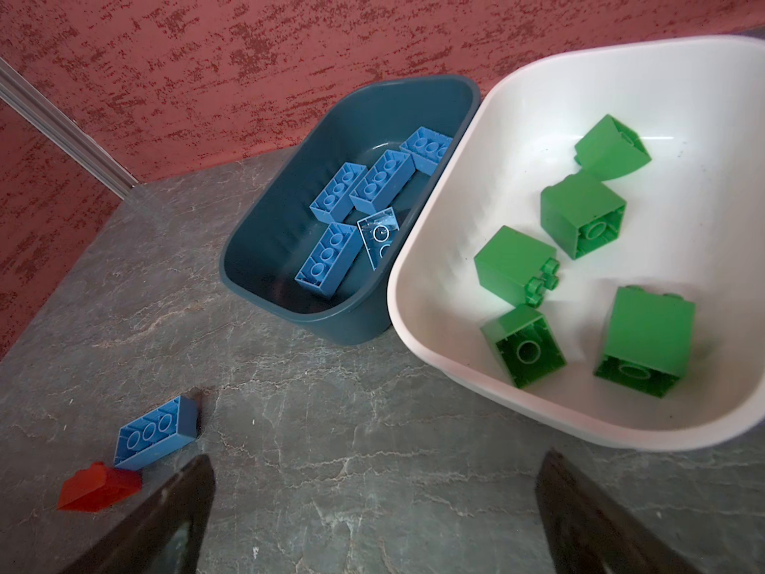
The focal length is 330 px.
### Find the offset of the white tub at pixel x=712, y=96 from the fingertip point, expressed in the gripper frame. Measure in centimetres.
Right 22.1 cm, up 9.3 cm, forward 17.6 cm

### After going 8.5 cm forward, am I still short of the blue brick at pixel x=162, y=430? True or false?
True

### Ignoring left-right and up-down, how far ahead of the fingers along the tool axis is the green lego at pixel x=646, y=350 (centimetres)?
6.5 cm

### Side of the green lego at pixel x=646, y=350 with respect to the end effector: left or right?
Right

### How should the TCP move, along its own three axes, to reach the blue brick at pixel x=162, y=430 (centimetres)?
Left 16.5 cm, down 12.9 cm, forward 12.8 cm

